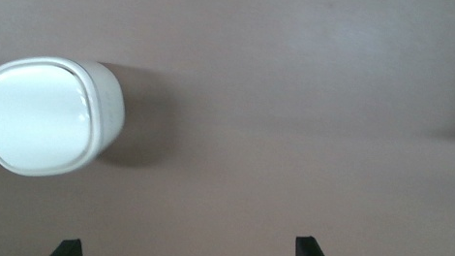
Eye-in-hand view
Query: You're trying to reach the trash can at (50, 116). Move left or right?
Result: Left, no doubt.
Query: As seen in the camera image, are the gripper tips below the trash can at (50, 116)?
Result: Yes.
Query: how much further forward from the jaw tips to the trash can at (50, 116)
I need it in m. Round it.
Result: 0.25 m in the pointing direction.
